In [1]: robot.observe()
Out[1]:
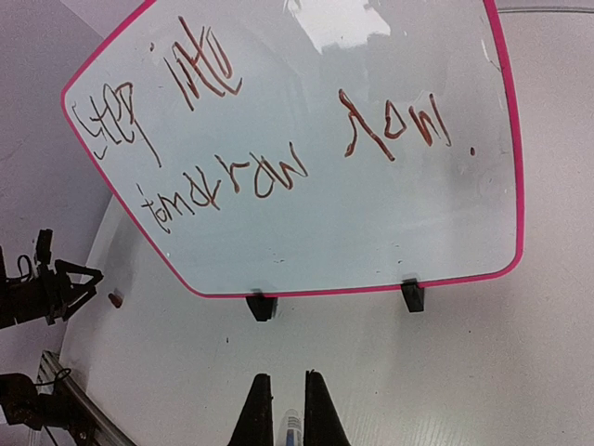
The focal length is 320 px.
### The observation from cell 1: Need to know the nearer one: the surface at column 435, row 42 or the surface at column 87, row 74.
The closer one is the surface at column 435, row 42.

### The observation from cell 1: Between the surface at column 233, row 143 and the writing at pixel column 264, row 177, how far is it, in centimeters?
They're about 3.2 cm apart.

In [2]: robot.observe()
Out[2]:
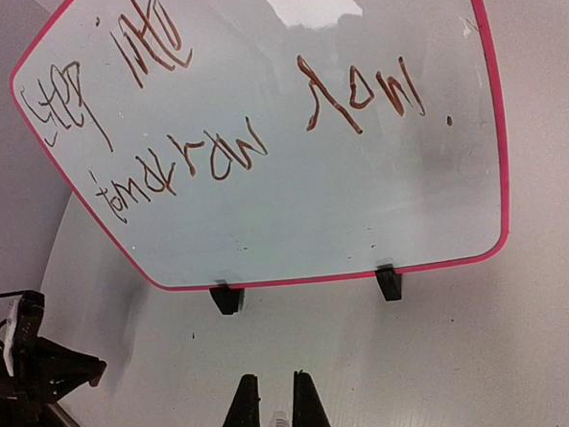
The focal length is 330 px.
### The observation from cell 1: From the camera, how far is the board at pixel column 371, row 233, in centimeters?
The depth is 22.7 cm.

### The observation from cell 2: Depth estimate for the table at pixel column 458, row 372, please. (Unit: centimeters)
It's 20.5 cm away.

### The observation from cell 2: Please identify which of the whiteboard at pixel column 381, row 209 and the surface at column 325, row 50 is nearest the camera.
The surface at column 325, row 50 is closer to the camera.

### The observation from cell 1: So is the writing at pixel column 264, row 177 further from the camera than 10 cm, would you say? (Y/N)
Y

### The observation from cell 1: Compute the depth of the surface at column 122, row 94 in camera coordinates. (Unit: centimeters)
Close to 20.8 cm.

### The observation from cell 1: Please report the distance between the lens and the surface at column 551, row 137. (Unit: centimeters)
Somewhere near 24.5 cm.

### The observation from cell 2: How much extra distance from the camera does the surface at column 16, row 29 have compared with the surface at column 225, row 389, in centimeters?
Around 20.4 cm deeper.

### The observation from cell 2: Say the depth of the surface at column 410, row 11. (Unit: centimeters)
That's 12.4 cm.

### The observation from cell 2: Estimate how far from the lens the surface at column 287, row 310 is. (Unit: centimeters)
Its depth is about 29.2 cm.

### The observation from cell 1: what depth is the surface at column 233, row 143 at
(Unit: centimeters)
The surface at column 233, row 143 sits about 21.0 cm away.

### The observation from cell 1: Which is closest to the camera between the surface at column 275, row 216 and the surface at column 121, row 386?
The surface at column 275, row 216, I think.

